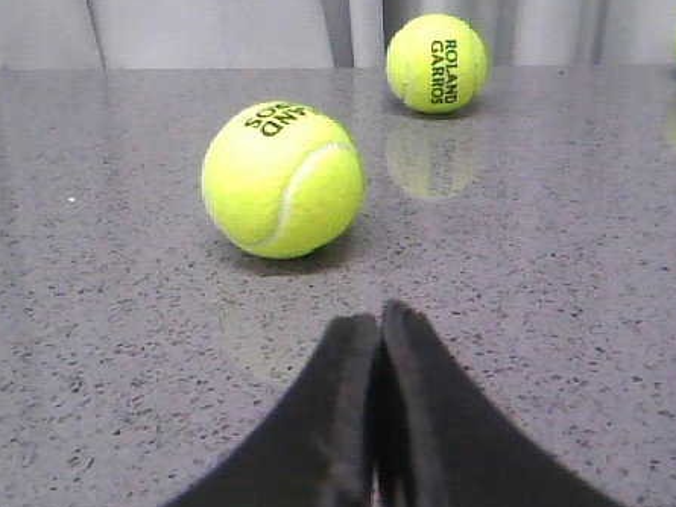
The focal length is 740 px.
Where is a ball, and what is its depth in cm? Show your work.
Pixel: (281, 181)
Opposite edges: (226, 237), (339, 124)
Size in pixels = √((339 - 226)² + (237 - 124)²) = 160 px
Real size ≈ 6.7 cm
Depth = focal length × real size / size in pixels = 740 × 6.7 / 160 = 31.0 cm
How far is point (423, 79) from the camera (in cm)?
49.0
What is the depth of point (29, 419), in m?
0.24
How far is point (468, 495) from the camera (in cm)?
6.8
